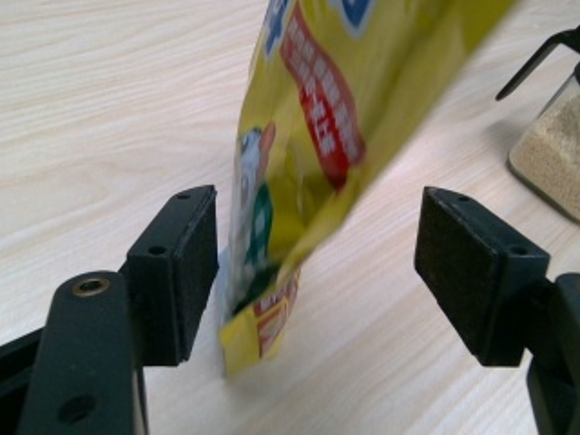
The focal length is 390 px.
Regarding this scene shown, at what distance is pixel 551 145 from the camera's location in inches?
9.03

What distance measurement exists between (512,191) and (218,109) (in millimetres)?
193

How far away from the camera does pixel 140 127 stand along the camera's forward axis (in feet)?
0.743

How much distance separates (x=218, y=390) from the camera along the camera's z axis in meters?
0.150

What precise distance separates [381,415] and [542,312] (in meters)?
0.101

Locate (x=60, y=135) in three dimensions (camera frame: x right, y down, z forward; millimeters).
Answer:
(-125, -45, 213)

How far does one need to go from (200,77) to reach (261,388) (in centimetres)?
20.3

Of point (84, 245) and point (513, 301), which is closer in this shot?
point (513, 301)

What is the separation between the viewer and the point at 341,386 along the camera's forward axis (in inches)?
6.24

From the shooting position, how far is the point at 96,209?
0.619ft

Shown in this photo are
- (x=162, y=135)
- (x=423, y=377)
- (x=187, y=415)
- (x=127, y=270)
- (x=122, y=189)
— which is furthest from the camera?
(x=162, y=135)

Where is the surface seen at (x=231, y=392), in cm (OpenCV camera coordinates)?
(-2.3, 6.7, 15.0)

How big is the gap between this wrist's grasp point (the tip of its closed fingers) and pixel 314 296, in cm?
7.7

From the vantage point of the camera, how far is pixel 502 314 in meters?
0.079

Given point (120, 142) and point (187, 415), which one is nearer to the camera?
point (187, 415)

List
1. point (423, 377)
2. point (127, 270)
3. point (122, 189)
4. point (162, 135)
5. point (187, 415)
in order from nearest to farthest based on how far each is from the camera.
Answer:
point (127, 270), point (187, 415), point (423, 377), point (122, 189), point (162, 135)

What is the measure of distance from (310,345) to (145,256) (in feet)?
0.360

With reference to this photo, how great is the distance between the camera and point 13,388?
0.063 m

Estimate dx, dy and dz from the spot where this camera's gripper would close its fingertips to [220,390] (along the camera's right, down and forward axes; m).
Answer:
(-0.037, 0.064, 0.038)

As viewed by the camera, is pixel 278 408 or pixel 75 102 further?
pixel 75 102

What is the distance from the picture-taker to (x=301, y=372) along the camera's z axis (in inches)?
6.26

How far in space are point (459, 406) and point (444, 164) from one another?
0.149m

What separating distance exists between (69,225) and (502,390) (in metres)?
0.207

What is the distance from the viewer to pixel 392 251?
0.668 feet

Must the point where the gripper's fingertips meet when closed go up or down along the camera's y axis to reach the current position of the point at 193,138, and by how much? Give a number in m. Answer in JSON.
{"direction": "up", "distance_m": 0.048}

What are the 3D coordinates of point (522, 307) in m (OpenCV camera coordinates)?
(0.047, 0.018, 0.078)

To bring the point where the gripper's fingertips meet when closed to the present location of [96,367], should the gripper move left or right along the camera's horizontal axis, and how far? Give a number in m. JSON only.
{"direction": "left", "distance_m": 0.037}
